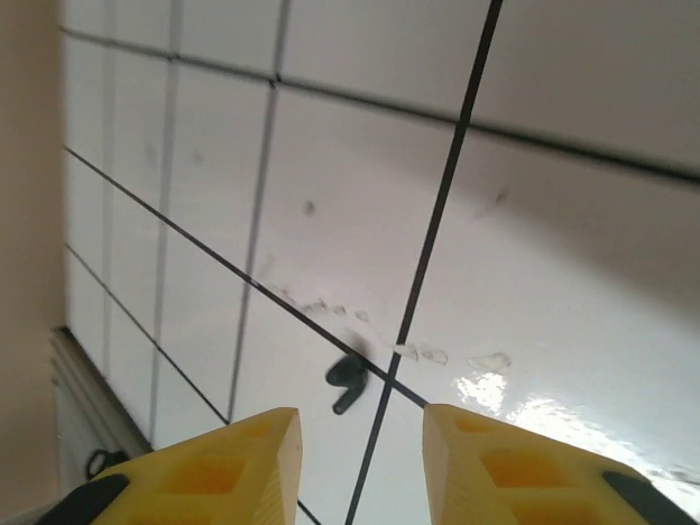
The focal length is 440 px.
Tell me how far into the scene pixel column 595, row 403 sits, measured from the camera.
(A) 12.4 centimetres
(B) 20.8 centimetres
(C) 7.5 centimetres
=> (A)
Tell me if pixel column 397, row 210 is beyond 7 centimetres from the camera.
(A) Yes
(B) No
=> (A)
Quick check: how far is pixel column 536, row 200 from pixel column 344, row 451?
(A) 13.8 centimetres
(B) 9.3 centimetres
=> (A)
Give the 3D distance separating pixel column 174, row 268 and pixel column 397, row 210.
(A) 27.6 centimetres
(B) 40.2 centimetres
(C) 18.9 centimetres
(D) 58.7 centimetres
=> (C)
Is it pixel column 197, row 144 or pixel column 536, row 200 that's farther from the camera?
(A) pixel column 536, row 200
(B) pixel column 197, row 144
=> (B)
